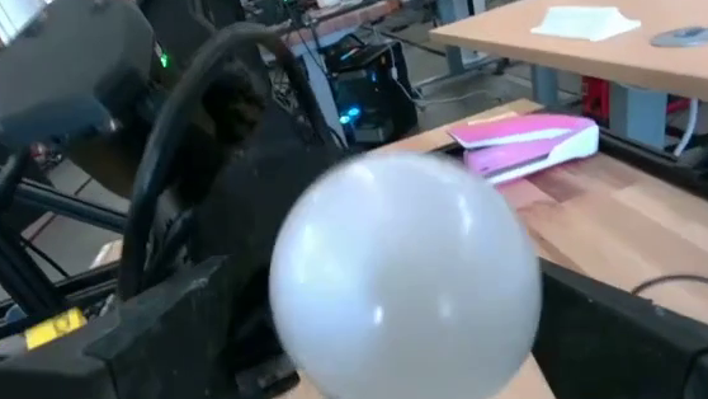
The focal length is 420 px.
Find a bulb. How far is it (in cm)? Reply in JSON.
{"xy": [405, 292], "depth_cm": 7.5}
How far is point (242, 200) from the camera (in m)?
0.129
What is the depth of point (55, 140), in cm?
14.5
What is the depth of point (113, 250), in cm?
66.9
